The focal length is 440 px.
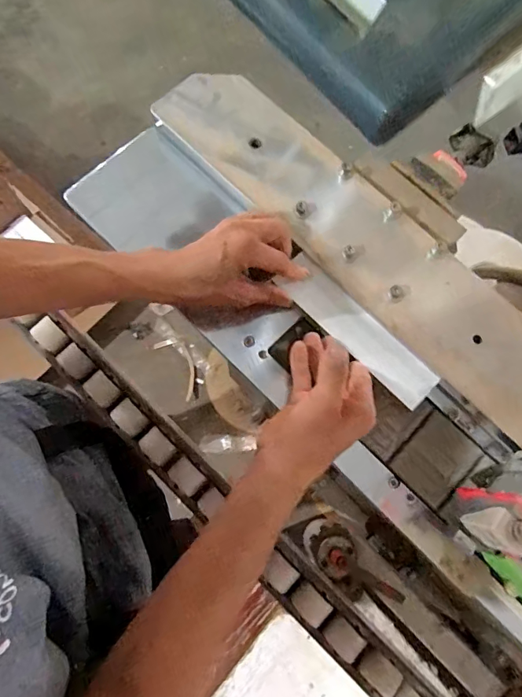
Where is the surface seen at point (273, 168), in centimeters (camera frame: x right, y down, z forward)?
(1.4, -19.9, 49.1)

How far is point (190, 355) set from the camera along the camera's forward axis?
136.0 centimetres

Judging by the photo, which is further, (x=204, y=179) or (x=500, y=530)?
(x=204, y=179)

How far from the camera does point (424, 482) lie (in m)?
0.432

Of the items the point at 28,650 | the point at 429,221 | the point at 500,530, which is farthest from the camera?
the point at 429,221

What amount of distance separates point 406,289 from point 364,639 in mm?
332

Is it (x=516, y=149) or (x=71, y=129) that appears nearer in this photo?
(x=516, y=149)

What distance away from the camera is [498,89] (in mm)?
210

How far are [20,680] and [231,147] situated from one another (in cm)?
48.3

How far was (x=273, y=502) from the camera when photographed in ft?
1.081

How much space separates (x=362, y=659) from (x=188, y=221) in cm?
52.4

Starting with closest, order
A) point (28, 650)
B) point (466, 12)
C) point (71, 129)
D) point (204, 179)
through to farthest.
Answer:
point (466, 12)
point (28, 650)
point (204, 179)
point (71, 129)

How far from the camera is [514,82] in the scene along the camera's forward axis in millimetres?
216

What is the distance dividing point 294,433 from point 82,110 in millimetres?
1754

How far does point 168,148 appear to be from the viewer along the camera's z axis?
0.522 meters

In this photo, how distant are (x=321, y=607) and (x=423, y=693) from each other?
0.377 ft

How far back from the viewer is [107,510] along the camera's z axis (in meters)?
0.409

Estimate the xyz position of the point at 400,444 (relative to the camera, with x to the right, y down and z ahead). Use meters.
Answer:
(0.140, 0.095, 0.443)

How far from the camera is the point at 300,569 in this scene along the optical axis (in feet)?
1.384

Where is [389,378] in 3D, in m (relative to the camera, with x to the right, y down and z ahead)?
(0.128, 0.029, 0.440)

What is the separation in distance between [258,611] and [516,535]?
0.337 m

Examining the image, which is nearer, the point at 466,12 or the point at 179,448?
the point at 466,12

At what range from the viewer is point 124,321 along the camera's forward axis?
139.3 centimetres
